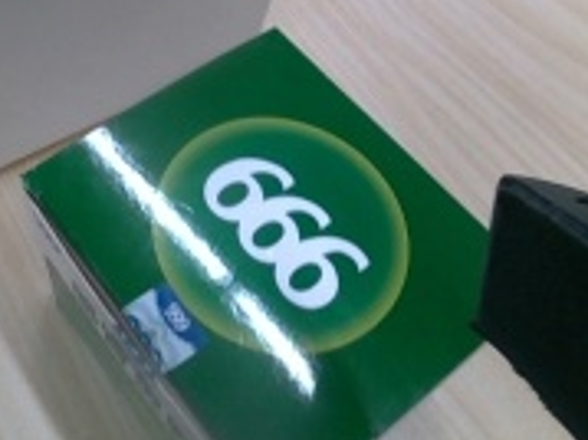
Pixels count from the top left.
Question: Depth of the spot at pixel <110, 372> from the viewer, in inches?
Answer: 8.2 in

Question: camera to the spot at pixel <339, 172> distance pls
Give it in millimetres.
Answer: 162 mm

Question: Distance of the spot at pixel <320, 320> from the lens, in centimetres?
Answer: 14.7 cm

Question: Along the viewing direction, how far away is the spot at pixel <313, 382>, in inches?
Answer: 5.6 in

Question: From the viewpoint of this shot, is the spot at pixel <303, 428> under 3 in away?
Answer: no

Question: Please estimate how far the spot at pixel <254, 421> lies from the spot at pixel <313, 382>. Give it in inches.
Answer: 0.5 in

